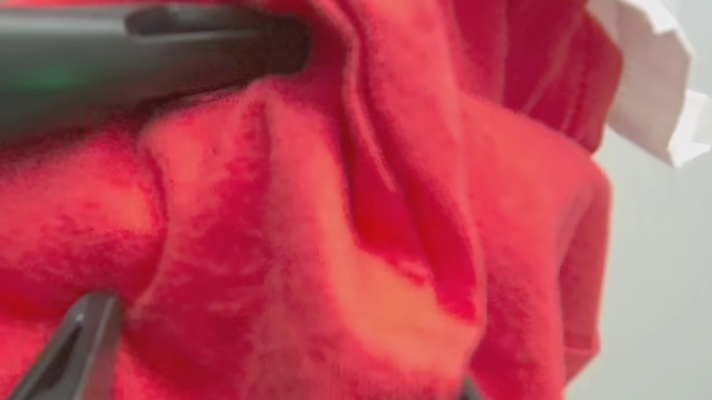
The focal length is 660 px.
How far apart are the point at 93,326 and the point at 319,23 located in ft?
0.169

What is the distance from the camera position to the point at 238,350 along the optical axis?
0.298ft

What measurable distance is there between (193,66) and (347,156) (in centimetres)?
2.4

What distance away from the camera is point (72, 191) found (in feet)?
0.278

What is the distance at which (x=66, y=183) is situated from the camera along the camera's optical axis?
0.085 meters

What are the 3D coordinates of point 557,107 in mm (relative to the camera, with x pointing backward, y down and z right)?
(-125, -16, 35)

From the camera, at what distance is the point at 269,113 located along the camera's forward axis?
0.091m

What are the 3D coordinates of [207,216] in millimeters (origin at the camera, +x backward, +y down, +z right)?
(-87, 2, -20)

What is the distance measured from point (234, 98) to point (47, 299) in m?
0.039

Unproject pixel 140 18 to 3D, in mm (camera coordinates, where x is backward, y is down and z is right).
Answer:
(-87, -24, -29)

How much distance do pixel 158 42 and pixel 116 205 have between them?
0.022m

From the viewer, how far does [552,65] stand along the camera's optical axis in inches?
4.64

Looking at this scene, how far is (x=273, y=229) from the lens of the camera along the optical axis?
0.088m

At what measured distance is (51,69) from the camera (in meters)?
0.080

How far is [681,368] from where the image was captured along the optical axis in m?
0.602

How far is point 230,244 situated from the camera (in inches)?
3.47
